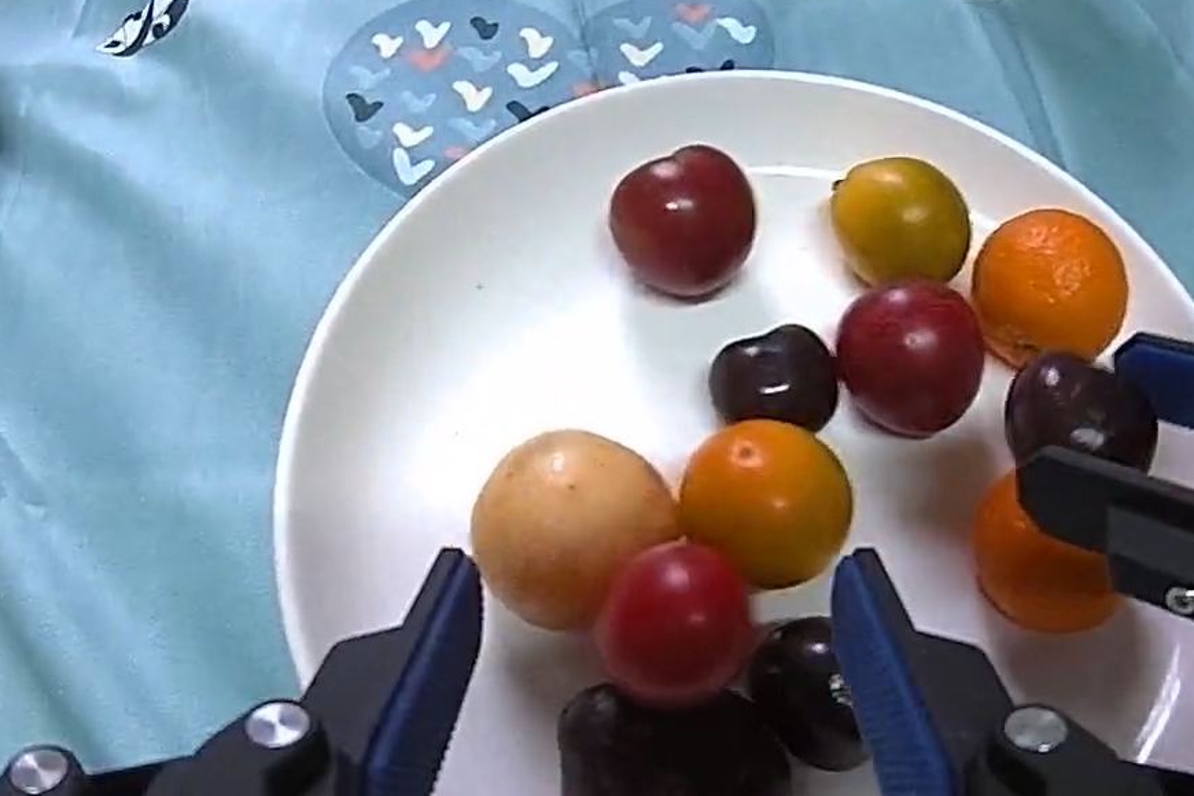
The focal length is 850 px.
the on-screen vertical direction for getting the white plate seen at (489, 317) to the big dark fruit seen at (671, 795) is down
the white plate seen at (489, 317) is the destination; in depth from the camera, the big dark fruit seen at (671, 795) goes farther
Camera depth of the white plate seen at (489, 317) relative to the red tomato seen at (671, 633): farther.
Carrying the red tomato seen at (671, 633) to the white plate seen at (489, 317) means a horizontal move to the left in the frame.
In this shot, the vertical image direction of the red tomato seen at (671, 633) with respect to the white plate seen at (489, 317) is down.
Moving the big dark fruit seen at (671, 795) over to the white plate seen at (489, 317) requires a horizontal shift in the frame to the left.
